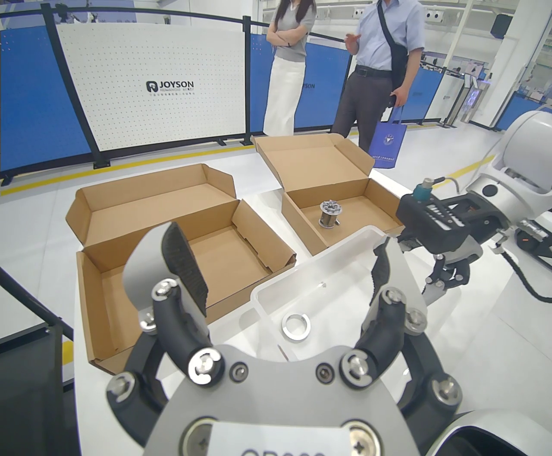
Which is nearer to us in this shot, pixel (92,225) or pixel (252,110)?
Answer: pixel (92,225)
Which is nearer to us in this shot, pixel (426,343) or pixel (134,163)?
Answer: pixel (426,343)
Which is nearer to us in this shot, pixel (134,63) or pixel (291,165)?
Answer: pixel (291,165)
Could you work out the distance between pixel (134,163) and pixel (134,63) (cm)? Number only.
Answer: 77.9
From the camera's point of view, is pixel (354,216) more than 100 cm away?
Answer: No.
